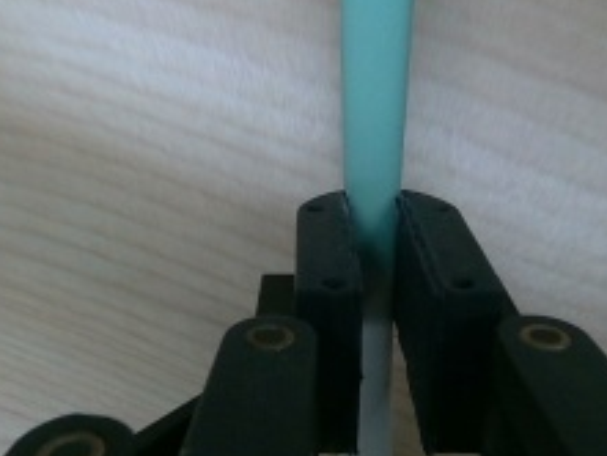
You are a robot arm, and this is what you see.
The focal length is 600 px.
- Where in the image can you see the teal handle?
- [374, 39]
